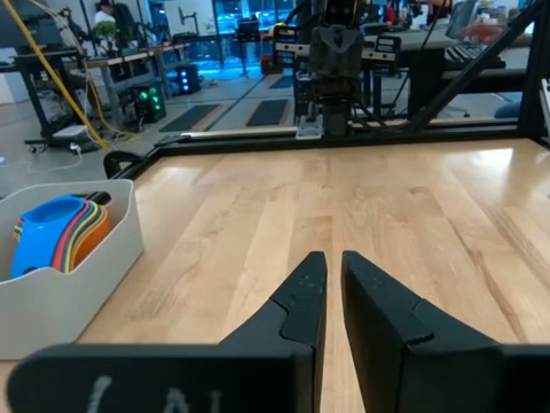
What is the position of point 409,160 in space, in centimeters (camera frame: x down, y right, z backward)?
(-7.9, 23.0, -61.9)

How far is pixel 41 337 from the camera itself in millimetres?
302

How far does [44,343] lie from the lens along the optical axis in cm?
30.5

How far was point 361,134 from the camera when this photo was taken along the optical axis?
71.9 cm

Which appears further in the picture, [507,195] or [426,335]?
[507,195]

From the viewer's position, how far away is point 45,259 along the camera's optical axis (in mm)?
327

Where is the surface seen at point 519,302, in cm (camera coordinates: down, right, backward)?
(8.1, 20.7, -29.8)

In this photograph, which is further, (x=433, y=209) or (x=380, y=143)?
(x=380, y=143)

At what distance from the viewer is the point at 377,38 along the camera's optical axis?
0.527 m

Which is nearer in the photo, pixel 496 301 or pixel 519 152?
pixel 496 301

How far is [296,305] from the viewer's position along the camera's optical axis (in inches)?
2.83

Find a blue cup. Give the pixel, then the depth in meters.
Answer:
(45,224), 0.364 meters

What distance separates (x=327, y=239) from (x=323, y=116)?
0.369m

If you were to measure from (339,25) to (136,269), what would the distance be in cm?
42.8

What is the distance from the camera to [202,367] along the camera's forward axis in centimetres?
3.6

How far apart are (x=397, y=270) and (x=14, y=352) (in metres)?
0.336

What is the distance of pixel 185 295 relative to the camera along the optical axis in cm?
36.3

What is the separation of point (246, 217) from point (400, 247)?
0.205 metres
